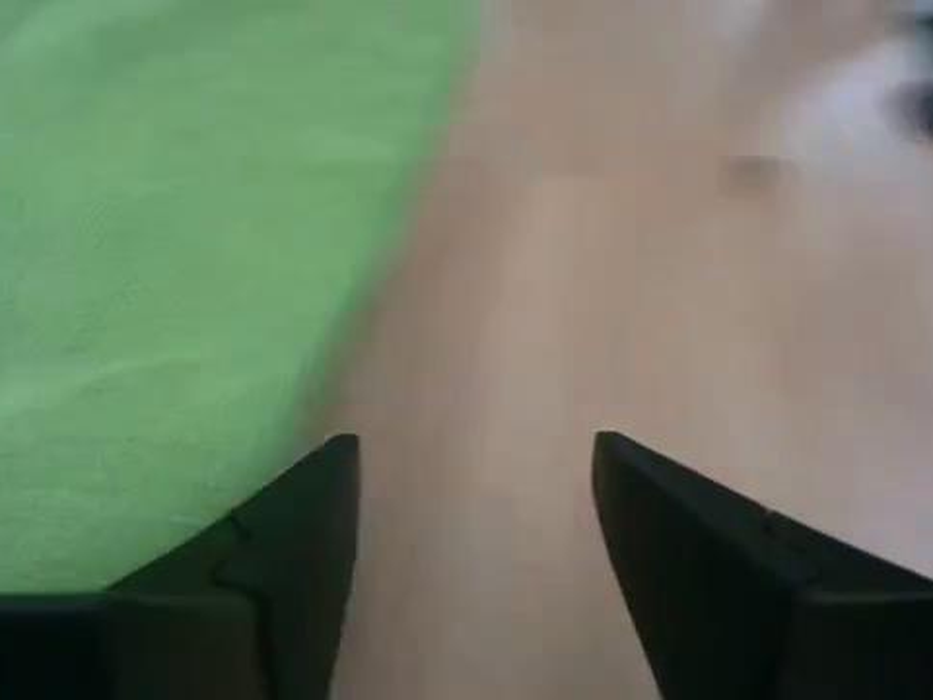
### For the TCP to reach the green towel at x=103, y=174, what translation is needed in the TCP frame?
0.099 m left; 0.043 m up; 0.083 m forward

